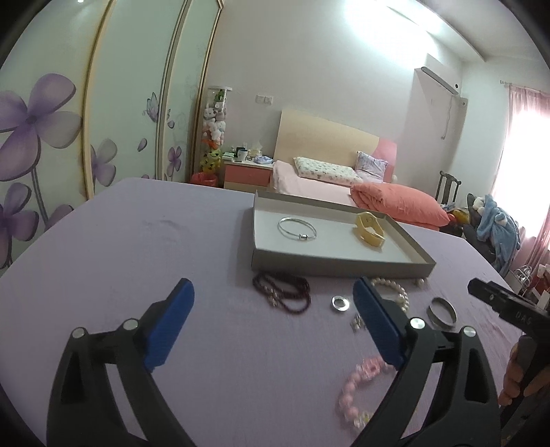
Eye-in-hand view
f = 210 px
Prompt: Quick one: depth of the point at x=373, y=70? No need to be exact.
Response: It's 178 cm away.

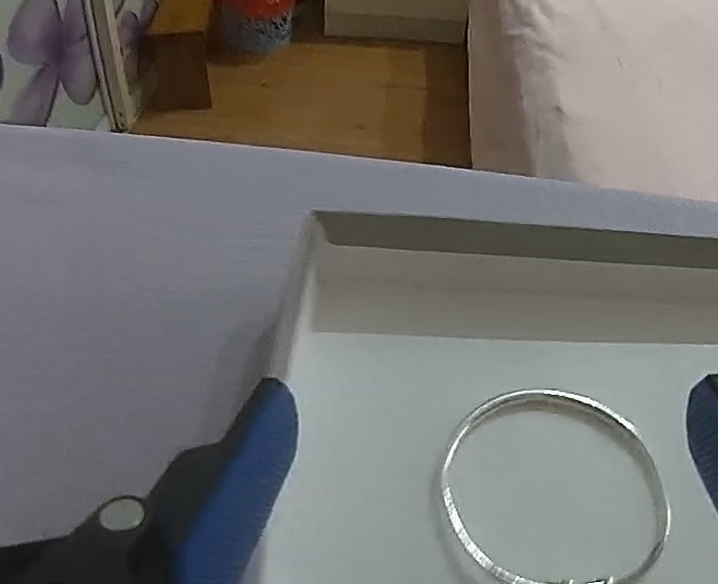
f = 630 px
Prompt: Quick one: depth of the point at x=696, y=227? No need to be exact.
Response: It's 22 cm away.

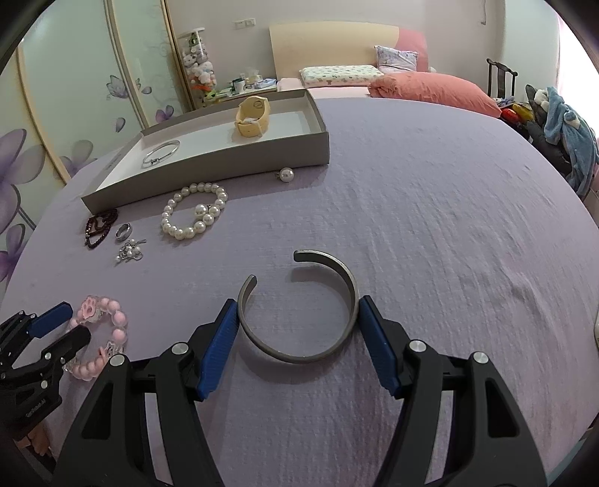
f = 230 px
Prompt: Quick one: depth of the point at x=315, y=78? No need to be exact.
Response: It's 140 cm away.

